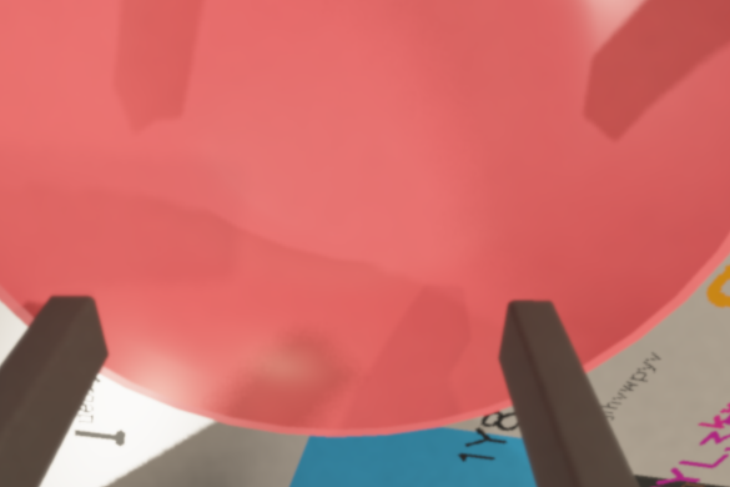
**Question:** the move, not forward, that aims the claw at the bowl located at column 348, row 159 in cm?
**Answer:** right 0.9cm, up 2.5cm

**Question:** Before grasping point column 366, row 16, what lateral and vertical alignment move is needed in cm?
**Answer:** right 1.3cm, up 5.7cm

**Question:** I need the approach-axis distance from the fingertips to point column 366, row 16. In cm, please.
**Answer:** 2.6cm

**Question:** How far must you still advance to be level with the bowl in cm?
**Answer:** 3.0cm

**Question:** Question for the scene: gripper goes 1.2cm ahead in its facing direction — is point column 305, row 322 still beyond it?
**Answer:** yep

